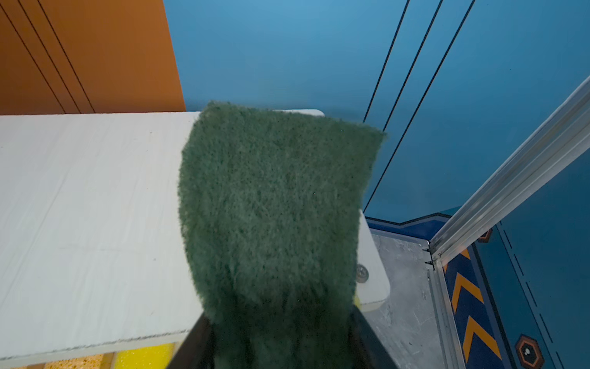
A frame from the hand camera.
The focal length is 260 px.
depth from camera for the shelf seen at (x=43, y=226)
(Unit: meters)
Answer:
I'd say 0.179 m.
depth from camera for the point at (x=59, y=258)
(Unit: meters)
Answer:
I'd say 0.168 m.
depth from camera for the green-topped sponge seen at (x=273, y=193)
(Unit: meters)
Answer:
I'd say 0.087 m.
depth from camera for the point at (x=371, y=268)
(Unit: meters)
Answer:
I'd say 0.189 m.
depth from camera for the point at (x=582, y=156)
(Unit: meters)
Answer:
I'd say 0.375 m.
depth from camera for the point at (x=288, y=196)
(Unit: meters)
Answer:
I'd say 0.088 m.
